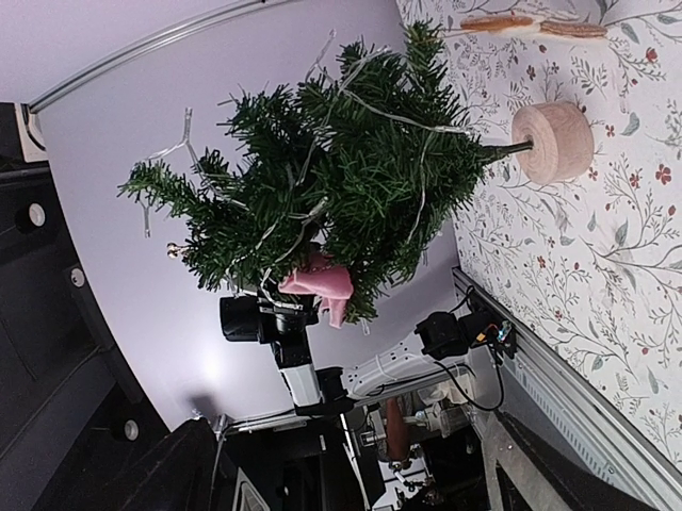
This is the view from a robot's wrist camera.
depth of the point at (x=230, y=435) 101.8cm
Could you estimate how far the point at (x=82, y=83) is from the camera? 66.7cm
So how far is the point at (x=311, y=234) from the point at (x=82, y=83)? 82.9cm
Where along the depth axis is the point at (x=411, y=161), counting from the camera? 24.2cm
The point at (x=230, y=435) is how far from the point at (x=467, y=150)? 109.0cm
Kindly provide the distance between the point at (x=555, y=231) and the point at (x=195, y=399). 98.3cm
